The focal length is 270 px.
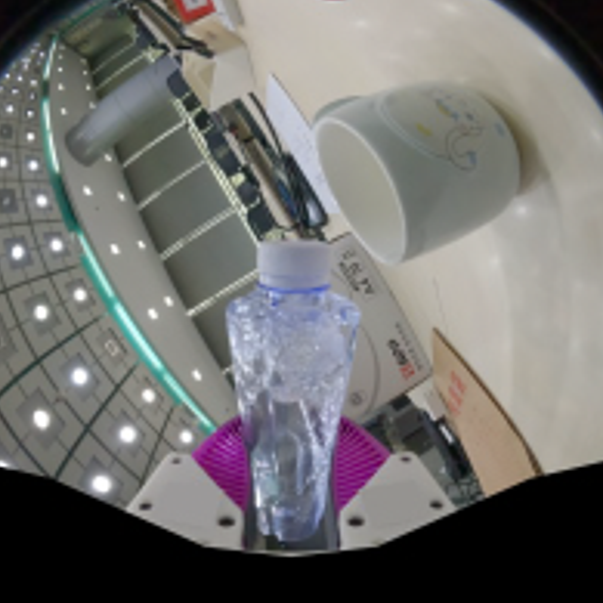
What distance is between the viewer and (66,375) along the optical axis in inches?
64.82

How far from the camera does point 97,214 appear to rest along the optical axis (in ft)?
10.63

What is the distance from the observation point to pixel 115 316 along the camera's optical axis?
297.8 centimetres

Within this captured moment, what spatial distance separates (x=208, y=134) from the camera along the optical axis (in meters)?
4.47

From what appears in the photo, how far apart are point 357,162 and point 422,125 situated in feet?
0.21

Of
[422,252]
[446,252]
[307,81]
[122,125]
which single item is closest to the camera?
[422,252]

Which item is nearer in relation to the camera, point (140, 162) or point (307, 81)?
point (307, 81)

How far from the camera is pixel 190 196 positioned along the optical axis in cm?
495.1

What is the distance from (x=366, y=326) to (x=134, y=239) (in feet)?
16.71

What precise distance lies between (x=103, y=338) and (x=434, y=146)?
3369 mm

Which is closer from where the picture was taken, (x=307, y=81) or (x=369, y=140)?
(x=369, y=140)

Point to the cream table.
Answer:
(548, 307)

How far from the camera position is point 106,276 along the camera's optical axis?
304.0cm

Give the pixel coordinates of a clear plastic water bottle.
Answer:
(292, 384)

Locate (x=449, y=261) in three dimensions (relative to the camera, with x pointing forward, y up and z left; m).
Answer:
(0.242, 0.042, -0.150)

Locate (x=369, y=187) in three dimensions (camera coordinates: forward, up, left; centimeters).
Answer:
(15.2, 7.0, -4.2)

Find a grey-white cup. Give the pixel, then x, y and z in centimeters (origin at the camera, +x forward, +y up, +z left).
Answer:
[425,159], at (8.4, 5.4, -4.7)

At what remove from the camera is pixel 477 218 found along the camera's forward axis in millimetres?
103

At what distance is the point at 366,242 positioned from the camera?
0.516 feet

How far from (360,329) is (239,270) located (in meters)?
4.92
